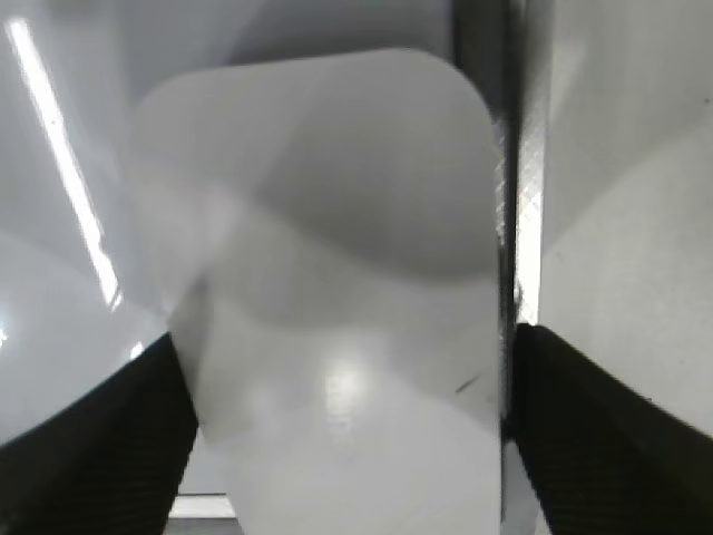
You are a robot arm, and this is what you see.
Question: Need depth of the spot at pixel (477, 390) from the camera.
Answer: The spot at pixel (477, 390) sits about 0.100 m away.

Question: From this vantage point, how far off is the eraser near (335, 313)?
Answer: Around 0.095 m.

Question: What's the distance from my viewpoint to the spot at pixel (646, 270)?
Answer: Looks like 0.135 m.

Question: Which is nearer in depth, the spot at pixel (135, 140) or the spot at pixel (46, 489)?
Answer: That's the spot at pixel (46, 489).

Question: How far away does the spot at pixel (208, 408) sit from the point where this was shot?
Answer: 0.108 m.

